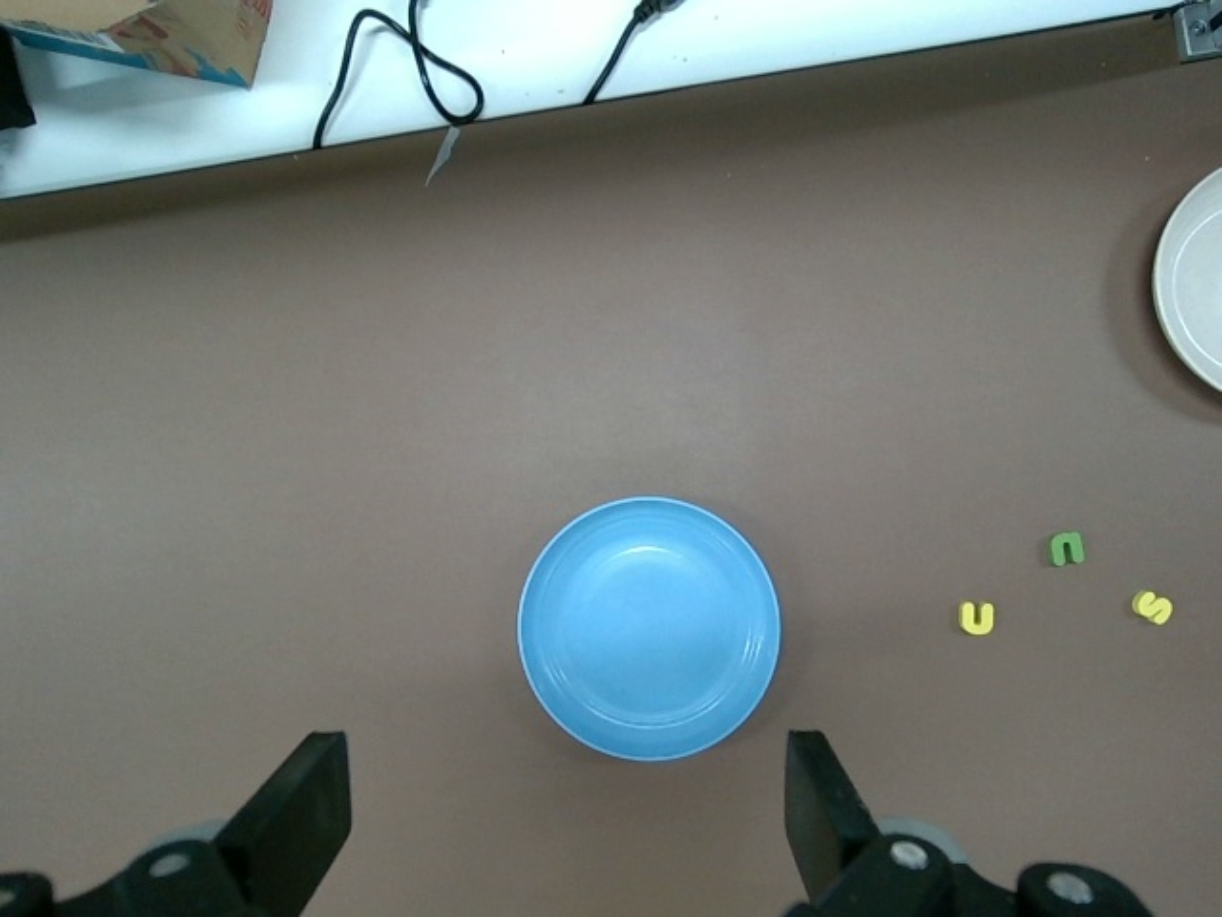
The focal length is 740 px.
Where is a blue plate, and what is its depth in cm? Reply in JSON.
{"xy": [652, 616], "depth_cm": 57.5}
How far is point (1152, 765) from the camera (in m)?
0.556
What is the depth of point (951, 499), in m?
0.574
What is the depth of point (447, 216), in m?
0.608
